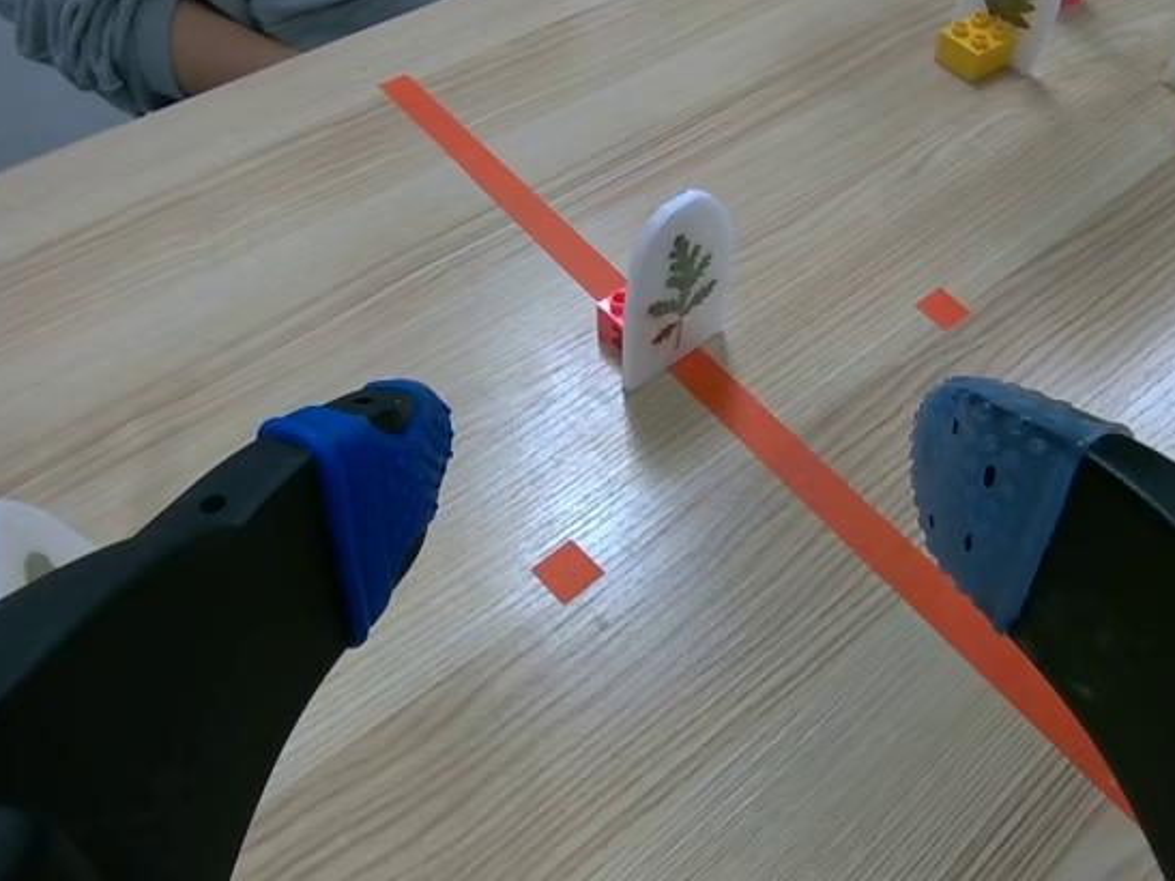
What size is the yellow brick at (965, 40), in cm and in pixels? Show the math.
Physical span ≈ 4.5 cm
Edges: (943, 28), (1007, 64)
Span in the image = sqrt((1007 - 943)^2 + (64 - 28)^2) = 73 px
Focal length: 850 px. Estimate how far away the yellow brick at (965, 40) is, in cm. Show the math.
Distance = focal length * physical span / span in the image = 850 * 4.5 / 73 = 52.4 cm
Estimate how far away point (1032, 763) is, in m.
0.279
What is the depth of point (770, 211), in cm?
44.3
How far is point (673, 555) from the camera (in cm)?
32.7
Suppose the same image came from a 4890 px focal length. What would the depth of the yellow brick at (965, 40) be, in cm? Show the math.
Distance = focal length * physical span / span in the image = 4890 * 4.5 / 73 = 301.4 cm
